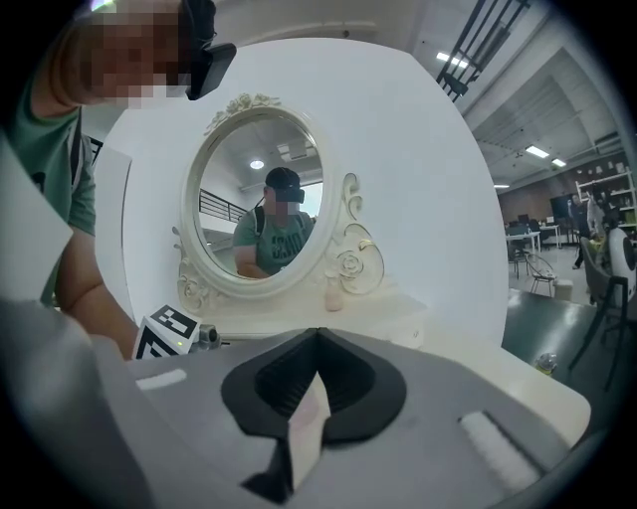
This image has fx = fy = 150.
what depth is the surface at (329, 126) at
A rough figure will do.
Maybe 36 cm.

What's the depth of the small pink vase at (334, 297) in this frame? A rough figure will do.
The camera is 36 cm from the small pink vase at (334, 297).

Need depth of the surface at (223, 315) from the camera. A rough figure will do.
38 cm from the camera.

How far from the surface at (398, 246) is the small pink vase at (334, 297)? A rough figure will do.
The distance is about 21 cm.

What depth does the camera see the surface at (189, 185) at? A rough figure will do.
I'd say 39 cm.

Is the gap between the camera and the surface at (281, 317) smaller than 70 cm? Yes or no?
yes

